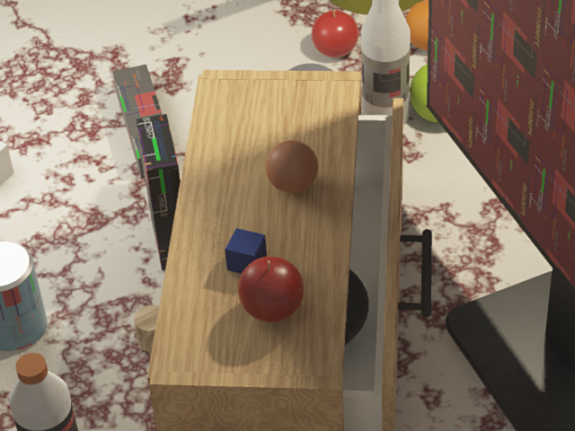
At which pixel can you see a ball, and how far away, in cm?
(291, 166), 165.9 cm

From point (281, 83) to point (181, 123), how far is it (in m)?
0.26

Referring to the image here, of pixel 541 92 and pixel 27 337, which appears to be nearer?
pixel 541 92

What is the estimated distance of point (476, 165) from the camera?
175.3 centimetres

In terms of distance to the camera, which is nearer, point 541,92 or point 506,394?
point 541,92

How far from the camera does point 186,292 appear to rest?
63.29 inches

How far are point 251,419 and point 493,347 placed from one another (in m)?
0.33

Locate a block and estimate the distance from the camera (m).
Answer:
(244, 250), 1.601 m

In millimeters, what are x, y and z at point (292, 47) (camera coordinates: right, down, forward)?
(7, -228, 2141)

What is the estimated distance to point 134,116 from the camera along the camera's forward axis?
200.4cm

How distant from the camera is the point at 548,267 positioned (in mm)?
1840

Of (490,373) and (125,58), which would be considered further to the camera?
(125,58)

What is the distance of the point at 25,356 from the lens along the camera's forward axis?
1566 millimetres

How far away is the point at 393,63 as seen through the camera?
6.352ft

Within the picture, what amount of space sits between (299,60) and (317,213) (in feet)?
1.60

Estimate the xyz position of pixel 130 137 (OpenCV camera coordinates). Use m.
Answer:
(-0.198, -0.098, 1.999)

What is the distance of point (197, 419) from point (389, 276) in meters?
0.25

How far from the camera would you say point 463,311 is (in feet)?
5.86

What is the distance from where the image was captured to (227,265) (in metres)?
1.62
